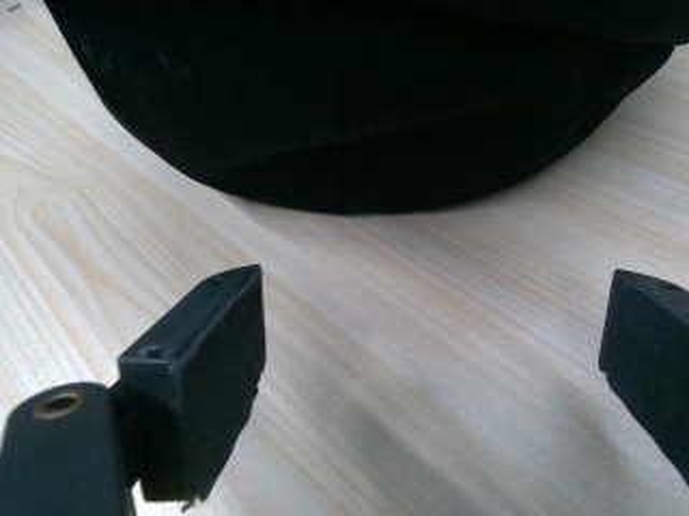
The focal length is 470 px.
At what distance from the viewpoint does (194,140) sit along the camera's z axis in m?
0.123

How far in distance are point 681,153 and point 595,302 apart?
65mm

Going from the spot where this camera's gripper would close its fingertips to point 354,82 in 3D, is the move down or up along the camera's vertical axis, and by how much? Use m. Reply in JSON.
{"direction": "up", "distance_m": 0.045}

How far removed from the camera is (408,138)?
0.122m

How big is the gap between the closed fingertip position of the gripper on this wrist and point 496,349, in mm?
28

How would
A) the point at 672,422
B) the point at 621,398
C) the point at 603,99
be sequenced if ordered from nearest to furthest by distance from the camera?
the point at 672,422 < the point at 621,398 < the point at 603,99

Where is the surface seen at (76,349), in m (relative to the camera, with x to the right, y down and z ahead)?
(-0.081, 0.028, 0.149)

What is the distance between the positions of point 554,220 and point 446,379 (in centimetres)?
6.0

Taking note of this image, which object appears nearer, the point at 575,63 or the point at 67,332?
the point at 575,63

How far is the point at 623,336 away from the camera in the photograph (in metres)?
0.082

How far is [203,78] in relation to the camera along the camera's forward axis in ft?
0.343

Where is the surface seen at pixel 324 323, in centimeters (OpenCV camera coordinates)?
(-0.5, 1.9, 13.4)

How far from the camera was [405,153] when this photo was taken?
0.127 m

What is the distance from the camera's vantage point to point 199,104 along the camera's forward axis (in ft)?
0.364

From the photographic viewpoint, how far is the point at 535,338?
118 mm

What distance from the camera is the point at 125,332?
0.149 meters

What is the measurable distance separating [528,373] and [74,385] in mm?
96

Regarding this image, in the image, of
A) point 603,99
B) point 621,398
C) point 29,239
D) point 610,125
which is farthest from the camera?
point 29,239

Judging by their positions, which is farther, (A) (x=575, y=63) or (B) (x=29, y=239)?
(B) (x=29, y=239)

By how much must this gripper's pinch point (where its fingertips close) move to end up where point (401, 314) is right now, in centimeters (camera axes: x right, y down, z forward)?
(-0.3, 1.0, 1.9)

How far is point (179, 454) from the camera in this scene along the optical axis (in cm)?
6.7

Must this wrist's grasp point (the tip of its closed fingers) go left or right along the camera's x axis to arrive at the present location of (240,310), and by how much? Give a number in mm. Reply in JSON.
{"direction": "left", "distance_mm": 37}

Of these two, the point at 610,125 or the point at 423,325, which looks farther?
the point at 610,125

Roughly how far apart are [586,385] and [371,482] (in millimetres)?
57

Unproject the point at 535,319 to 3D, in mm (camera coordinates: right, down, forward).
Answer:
(51, 16, 121)

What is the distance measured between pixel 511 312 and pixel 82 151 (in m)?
0.187

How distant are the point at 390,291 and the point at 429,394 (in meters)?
0.032
